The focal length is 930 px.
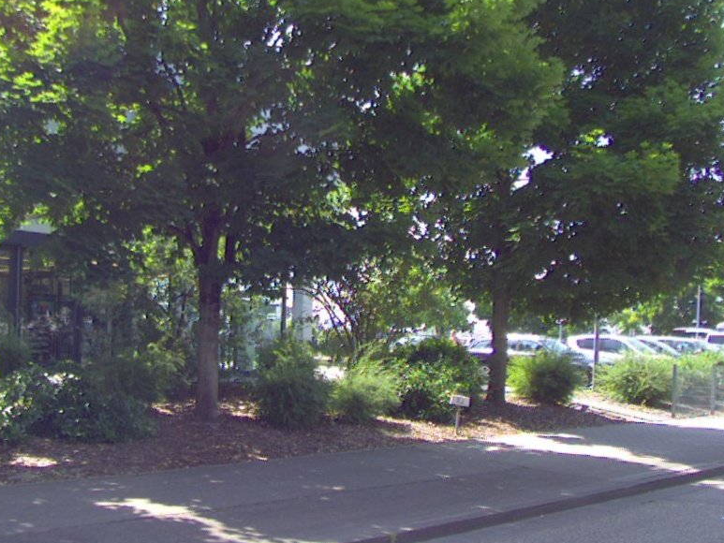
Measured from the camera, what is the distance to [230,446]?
37.0ft

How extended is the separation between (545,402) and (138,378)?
9266mm

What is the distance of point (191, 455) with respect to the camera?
1057 centimetres

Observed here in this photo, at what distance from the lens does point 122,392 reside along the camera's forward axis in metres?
13.2

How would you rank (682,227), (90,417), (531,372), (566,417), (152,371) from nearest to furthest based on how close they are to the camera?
(90,417) → (152,371) → (682,227) → (566,417) → (531,372)

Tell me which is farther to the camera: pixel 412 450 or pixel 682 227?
pixel 682 227

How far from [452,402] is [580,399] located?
568 centimetres

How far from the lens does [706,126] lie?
16178mm

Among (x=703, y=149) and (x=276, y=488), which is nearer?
(x=276, y=488)

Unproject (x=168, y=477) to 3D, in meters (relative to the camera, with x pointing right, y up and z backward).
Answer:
(-1.91, -1.97, -9.03)

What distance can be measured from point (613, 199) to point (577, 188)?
38.8 inches

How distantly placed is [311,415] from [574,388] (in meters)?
11.0

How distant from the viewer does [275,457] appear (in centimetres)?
1106

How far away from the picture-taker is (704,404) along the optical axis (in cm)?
2400

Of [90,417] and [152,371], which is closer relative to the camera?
[90,417]

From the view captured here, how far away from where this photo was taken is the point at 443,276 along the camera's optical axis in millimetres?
18984

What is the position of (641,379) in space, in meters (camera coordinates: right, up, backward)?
(6.24, -2.46, -23.39)

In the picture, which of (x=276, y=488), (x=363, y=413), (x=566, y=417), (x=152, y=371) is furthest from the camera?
(x=566, y=417)

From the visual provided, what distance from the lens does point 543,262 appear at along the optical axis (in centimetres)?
1816

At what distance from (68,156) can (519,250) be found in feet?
31.7

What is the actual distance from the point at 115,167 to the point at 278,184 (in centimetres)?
241

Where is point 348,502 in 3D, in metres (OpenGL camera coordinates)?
(-0.12, -2.05, -8.66)

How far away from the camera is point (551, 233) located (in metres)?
17.6
